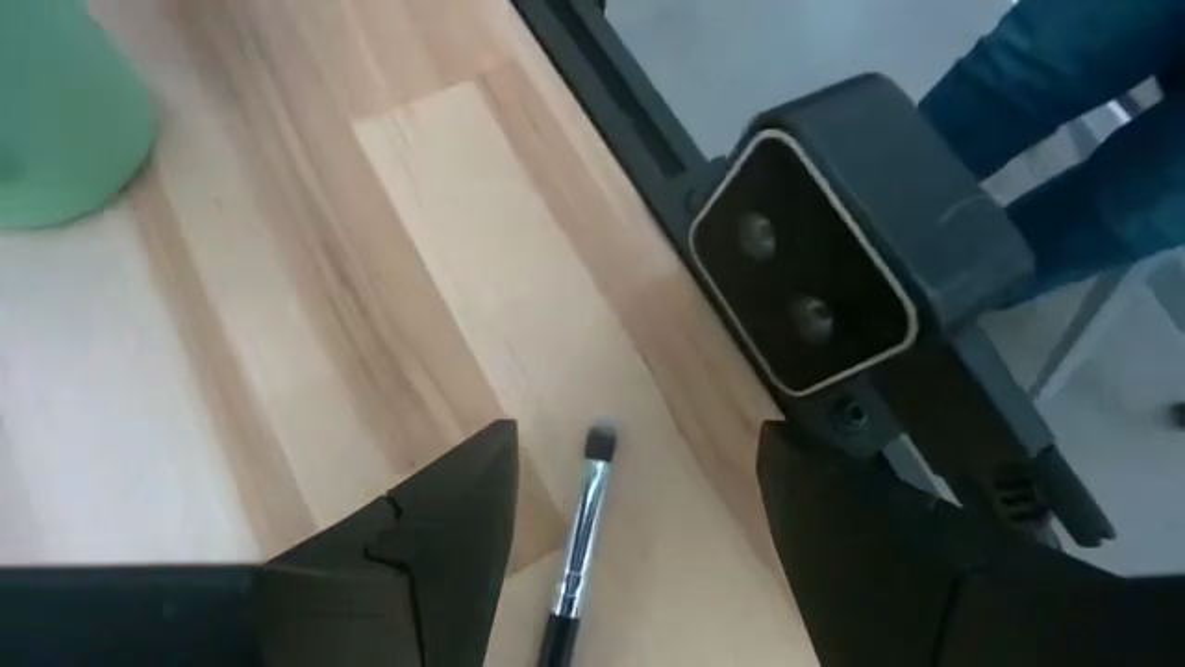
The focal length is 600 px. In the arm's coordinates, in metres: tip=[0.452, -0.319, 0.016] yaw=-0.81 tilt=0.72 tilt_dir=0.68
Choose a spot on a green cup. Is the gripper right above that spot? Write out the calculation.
Green cup: at (76, 100)
Where the gripper would land: (636, 463)
Gap right in the picture ≈ -0.111 m
Gap up in the picture ≈ 0.062 m
Picture right, in the arm's axes = (cos(yaw), sin(yaw)) = (cos(-0.81), sin(-0.81)) = (0.689, -0.724)
Picture up, in the arm's axes = (-sin(yaw), cos(yaw)) = (0.724, 0.689)
Move = gap right * picture right + gap up * picture up = -0.111 * (0.689, -0.724) + 0.062 * (0.724, 0.689) = (-0.032, 0.123) m
New position = tip + move = (0.452, -0.319) + (-0.032, 0.123) = (0.420, -0.196) m
Distance to move = sqrt((-0.032)^2 + 0.123^2) = 0.127 m
Lined up (within 0.02 m)? 0.127 >= 0.02, so no
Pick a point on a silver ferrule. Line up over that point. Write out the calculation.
Silver ferrule: at (582, 538)
Where the gripper would land: (636, 463)
Gap right in the picture ≈ -0.012 m
Gap up in the picture ≈ -0.015 m
Picture right, in the arm's axes = (cos(yaw), sin(yaw)) = (cos(-0.81), sin(-0.81)) = (0.689, -0.724)
Picture up, in the arm's axes = (-sin(yaw), cos(yaw)) = (0.724, 0.689)
Move = gap right * picture right + gap up * picture up = -0.012 * (0.689, -0.724) + (-0.015) * (0.724, 0.689) = (-0.019, -0.002) m
New position = tip + move = (0.452, -0.319) + (-0.019, -0.002) = (0.433, -0.321) m
Distance to move = sqrt((-0.019)^2 + (-0.002)^2) = 0.019 m
Already lined up (within 0.02 m)? 0.019 < 0.02, so yes
